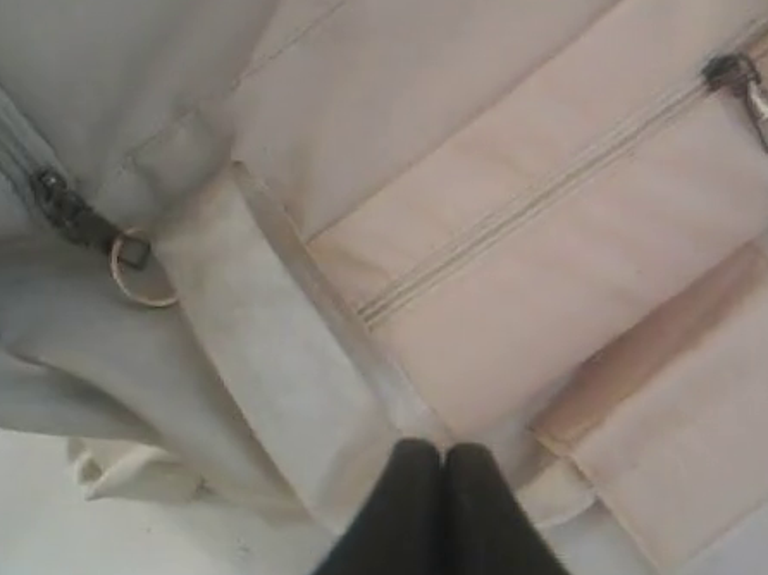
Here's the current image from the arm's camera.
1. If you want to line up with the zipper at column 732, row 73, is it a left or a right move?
right
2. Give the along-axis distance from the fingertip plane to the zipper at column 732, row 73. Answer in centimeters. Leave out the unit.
17.1
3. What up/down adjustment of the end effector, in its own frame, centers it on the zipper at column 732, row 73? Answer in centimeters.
3.9 up
